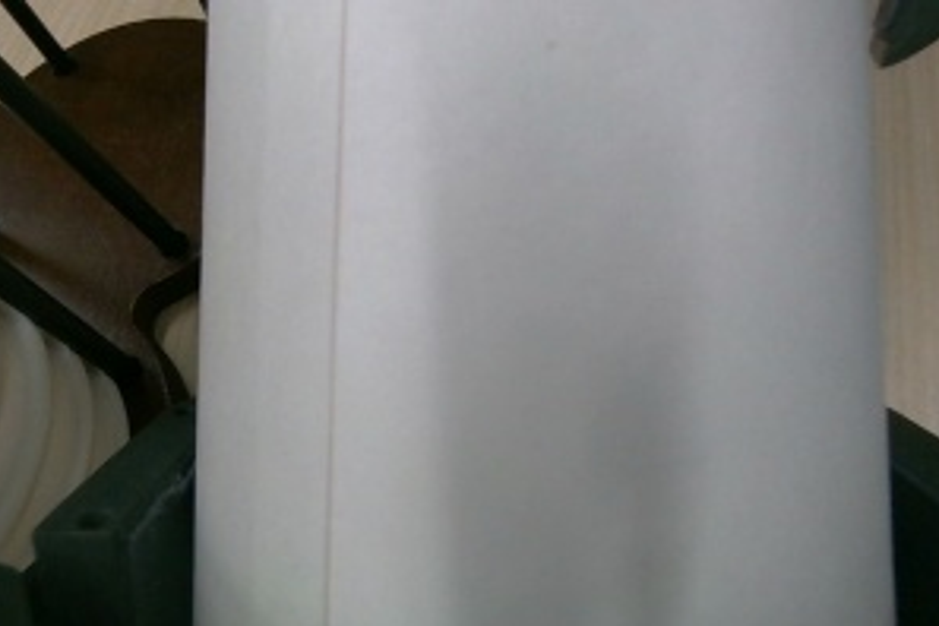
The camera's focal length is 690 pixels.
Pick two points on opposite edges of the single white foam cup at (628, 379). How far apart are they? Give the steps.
True size ≈ 6.5 cm
Edge pixels: (200, 379), (880, 379)
Size in pixels = 880 - 200 = 680 px
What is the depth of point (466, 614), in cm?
5.5
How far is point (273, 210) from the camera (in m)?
0.061
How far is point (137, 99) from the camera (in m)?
0.213
